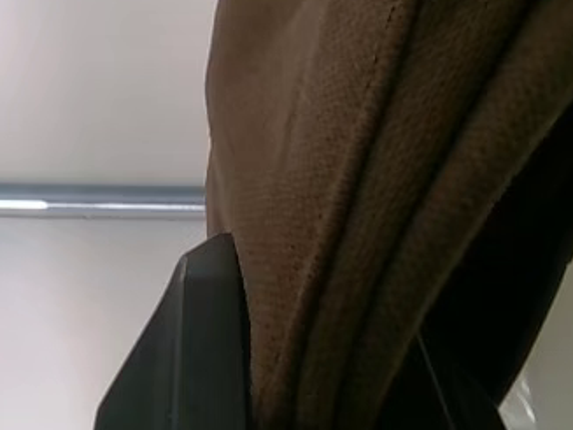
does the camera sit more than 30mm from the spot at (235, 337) yes
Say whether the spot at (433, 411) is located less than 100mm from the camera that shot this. yes
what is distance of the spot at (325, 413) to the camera 64mm
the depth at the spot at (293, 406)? 64mm
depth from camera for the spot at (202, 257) 78mm
